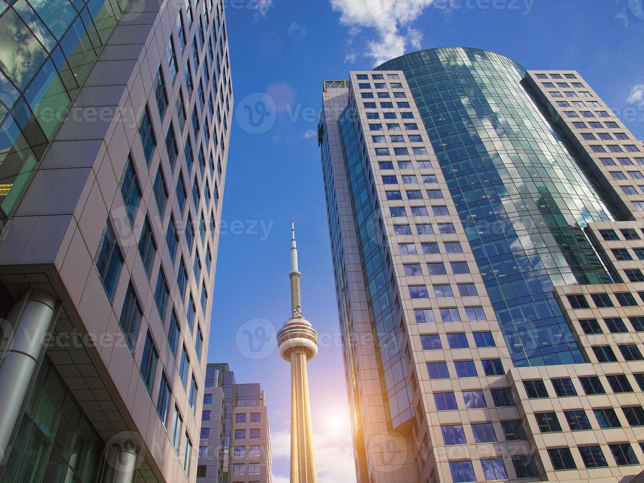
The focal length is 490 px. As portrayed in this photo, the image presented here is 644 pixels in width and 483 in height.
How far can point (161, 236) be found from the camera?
23.6m

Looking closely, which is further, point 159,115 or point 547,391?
point 547,391

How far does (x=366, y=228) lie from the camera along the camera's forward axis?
67254 mm

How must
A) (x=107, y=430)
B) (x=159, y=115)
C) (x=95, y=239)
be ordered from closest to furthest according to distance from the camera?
(x=95, y=239)
(x=107, y=430)
(x=159, y=115)

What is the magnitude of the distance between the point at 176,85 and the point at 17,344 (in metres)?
18.5

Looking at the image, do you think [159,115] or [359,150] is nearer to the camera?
[159,115]

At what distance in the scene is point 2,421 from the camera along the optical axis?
38.0ft

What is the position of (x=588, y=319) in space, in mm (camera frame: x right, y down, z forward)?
(26140, 7663, 49102)

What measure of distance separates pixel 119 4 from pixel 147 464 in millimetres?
20801

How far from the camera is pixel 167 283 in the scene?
80.6 feet

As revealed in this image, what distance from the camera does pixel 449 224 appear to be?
58971 millimetres

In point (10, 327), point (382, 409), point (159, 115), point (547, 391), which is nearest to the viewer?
point (10, 327)

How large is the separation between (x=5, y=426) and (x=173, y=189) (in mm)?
16203

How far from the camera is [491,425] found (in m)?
42.4

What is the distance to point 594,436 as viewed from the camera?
133ft

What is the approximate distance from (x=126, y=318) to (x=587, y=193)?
62.0 m

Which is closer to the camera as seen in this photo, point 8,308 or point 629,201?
point 8,308

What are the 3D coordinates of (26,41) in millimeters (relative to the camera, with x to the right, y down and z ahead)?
(-9089, -6144, 14768)

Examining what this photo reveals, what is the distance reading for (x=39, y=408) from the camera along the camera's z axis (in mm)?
15121

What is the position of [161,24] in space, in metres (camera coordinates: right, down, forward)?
(-7.82, -10.56, 23.60)

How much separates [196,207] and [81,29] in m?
15.3

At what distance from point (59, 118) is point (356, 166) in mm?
60222

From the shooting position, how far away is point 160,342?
2283 centimetres
